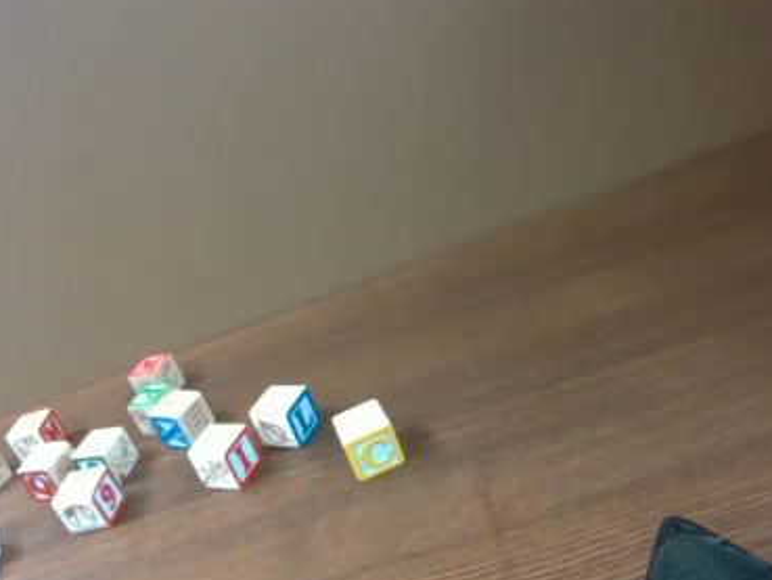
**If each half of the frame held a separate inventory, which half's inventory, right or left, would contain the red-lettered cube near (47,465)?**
left

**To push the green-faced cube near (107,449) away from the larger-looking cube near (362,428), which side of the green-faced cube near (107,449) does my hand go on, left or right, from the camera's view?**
right

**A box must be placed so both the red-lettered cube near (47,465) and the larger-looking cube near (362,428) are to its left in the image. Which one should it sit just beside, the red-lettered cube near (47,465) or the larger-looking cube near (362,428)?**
the larger-looking cube

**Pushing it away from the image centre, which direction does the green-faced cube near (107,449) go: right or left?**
left

